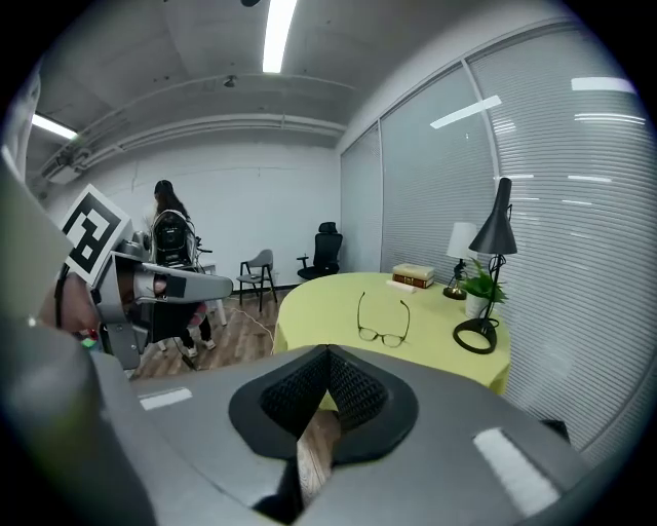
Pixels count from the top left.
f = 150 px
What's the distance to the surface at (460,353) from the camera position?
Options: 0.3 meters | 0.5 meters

0.3 meters

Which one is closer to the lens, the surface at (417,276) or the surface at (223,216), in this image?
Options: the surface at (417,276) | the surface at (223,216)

the surface at (417,276)

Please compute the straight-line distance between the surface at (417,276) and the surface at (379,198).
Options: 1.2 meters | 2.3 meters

1.2 meters

